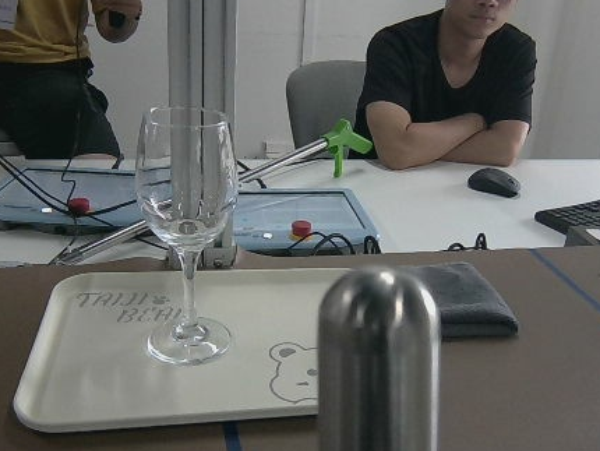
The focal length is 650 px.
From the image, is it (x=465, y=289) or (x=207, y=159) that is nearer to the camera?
(x=207, y=159)

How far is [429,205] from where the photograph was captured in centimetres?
120.0

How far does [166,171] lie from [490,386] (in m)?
0.309

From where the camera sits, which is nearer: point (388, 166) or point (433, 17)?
point (388, 166)

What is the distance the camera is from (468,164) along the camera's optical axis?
4.825 ft

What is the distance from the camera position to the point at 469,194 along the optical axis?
1275 mm

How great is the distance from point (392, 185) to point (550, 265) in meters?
0.574

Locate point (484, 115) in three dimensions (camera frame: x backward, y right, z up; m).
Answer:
(-1.508, 0.432, 0.257)

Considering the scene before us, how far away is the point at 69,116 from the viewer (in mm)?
1499

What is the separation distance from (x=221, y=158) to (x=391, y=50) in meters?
1.079

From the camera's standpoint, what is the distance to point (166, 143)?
18.31 inches

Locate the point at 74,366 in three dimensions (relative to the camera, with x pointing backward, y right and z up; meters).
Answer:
(-0.515, -0.177, -0.111)

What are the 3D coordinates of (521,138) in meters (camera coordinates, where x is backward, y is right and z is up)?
(-1.465, 0.503, 0.197)

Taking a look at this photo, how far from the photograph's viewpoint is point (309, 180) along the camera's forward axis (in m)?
1.276

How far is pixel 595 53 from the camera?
7.325 ft

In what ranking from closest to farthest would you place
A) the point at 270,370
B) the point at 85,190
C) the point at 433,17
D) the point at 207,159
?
the point at 207,159 < the point at 270,370 < the point at 85,190 < the point at 433,17

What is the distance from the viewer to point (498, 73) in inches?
58.87

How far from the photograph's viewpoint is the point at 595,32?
7.302 feet

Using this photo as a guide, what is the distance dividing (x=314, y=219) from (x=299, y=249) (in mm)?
111

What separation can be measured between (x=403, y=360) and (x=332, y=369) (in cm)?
1.2

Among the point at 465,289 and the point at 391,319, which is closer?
the point at 391,319

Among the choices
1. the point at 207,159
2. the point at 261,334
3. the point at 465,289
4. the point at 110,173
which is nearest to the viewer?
the point at 207,159
